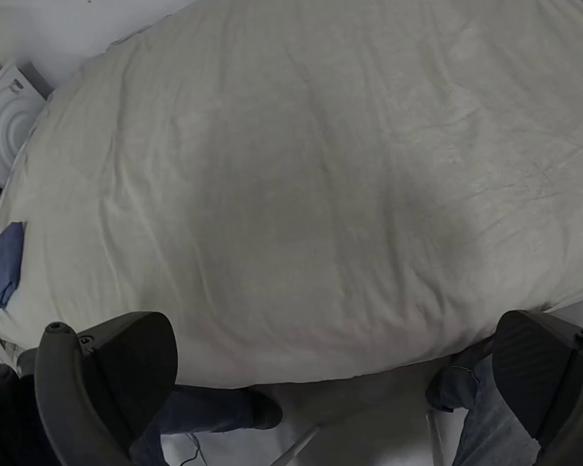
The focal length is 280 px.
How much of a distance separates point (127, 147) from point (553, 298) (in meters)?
0.644

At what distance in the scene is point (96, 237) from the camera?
1.296ft

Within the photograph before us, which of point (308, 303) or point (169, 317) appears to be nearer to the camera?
point (308, 303)

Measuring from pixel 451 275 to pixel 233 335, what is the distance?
0.215m

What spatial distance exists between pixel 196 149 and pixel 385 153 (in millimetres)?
263

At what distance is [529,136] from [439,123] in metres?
0.111

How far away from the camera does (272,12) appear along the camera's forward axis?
49.3cm

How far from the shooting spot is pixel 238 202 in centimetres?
32.6

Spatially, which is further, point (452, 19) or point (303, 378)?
point (452, 19)

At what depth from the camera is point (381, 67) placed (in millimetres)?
324

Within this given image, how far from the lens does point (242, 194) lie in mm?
329

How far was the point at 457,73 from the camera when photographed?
0.281 meters

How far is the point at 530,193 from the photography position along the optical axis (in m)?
0.210

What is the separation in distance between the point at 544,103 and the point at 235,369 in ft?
1.542

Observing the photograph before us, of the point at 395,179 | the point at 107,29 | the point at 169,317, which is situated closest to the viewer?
the point at 395,179

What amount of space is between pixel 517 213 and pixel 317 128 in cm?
24.5

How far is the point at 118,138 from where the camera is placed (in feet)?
1.569

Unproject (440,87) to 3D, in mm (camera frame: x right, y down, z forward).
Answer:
(184, -176, 283)

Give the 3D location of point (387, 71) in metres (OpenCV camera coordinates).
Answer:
(0.126, -0.214, 0.319)

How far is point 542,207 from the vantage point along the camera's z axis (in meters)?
0.201

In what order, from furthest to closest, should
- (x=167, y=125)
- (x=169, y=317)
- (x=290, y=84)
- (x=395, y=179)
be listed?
(x=167, y=125) → (x=290, y=84) → (x=169, y=317) → (x=395, y=179)

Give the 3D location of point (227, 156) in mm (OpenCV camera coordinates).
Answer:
(-86, -98, 359)

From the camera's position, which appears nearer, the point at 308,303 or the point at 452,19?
the point at 308,303
